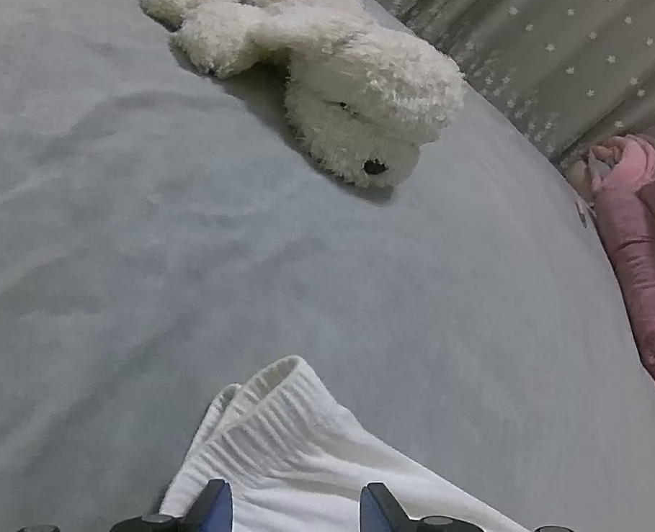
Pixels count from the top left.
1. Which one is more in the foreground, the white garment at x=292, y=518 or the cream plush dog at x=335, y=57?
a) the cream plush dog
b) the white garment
b
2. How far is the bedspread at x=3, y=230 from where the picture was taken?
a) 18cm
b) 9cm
a
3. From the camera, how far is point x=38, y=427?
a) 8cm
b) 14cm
b
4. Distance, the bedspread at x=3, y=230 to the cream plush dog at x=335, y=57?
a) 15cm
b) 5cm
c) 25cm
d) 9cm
c
